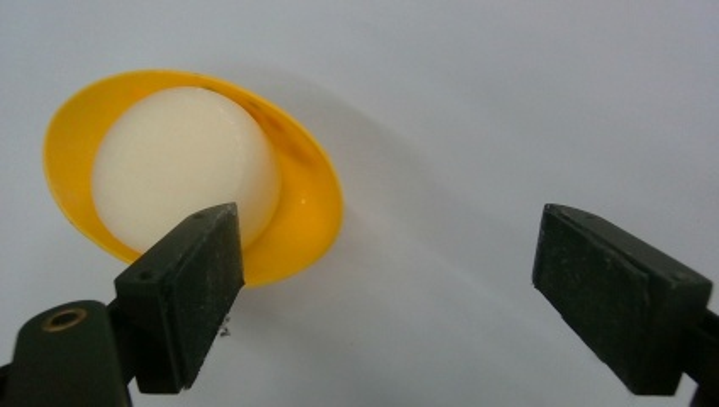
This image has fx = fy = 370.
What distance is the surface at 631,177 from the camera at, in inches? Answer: About 6.5 in from the camera.
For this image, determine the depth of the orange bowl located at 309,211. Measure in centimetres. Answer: Maybe 15.3 cm.
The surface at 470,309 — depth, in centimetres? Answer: I'd estimate 16.1 cm.
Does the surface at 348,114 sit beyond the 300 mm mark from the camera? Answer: No
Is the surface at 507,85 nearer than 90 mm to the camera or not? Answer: No
